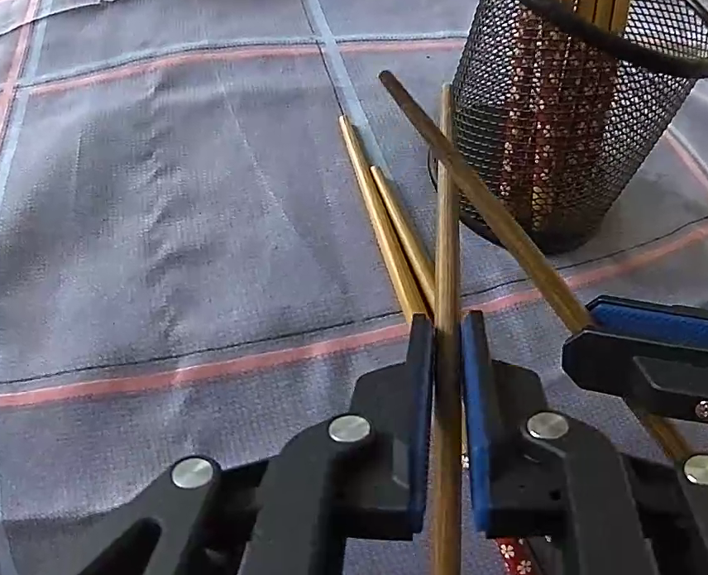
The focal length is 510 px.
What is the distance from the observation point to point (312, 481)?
0.075 metres

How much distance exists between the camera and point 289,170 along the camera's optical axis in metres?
0.196

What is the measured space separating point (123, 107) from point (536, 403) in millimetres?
202

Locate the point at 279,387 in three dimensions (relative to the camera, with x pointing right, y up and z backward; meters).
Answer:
(-0.023, -0.031, -0.154)

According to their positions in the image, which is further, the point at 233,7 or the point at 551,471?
the point at 233,7

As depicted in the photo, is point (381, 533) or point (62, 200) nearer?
point (381, 533)

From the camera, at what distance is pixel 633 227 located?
7.77 inches

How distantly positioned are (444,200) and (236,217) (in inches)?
3.02

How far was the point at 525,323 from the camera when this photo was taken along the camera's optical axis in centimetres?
17.2

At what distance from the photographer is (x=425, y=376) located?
101 millimetres

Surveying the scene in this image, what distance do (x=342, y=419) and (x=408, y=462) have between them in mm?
14

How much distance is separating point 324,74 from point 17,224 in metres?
0.154

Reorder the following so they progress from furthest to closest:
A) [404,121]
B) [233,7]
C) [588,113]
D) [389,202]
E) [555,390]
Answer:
[233,7] → [404,121] → [389,202] → [555,390] → [588,113]

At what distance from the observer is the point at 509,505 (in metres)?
0.070

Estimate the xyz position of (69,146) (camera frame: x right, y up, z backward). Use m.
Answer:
(-0.124, 0.053, -0.188)

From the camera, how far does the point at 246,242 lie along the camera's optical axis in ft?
0.583

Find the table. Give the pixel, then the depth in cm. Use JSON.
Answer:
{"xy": [109, 176], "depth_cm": 18.3}

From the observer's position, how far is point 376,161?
0.203 meters
